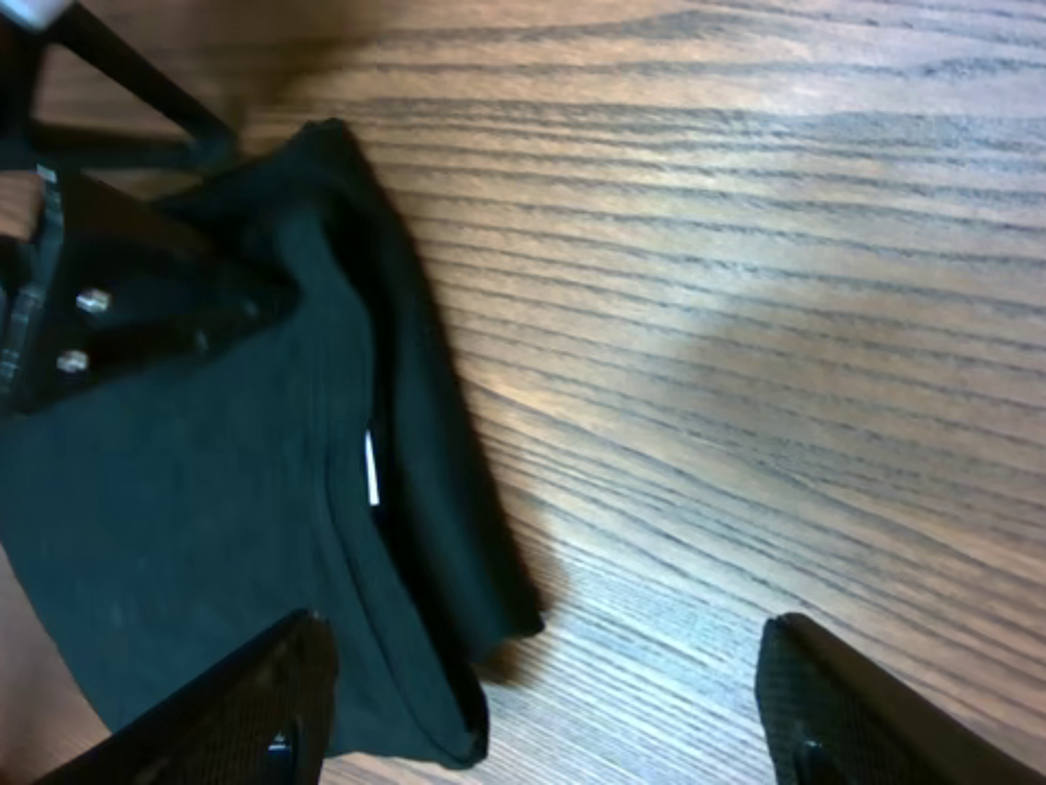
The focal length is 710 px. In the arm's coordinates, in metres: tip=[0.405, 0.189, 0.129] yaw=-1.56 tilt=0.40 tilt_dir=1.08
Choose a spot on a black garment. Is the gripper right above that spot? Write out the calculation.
Black garment: pixel (186, 522)
Spot straight below the gripper: (700, 405)
Offset right in the image ≈ -0.209 m
Offset up in the image ≈ -0.070 m
Image right, in the arm's axes = (cos(yaw), sin(yaw)) = (cos(-1.56), sin(-1.56)) = (0.011, -1.000)
Image up, in the arm's axes = (-sin(yaw), cos(yaw)) = (1.000, 0.011)
Move = offset right × image right + offset up × image up = -0.209 × (0.011, -1.000) + (-0.070) × (1.000, 0.011) = (-0.072, 0.208) m
Target = tip + move = (0.405, 0.189) + (-0.072, 0.208) = (0.333, 0.397) m
Distance to move = √((-0.072)² + 0.208²) = 0.220 m
Lined up (within 0.02 m)? 0.220 ≥ 0.02, so no
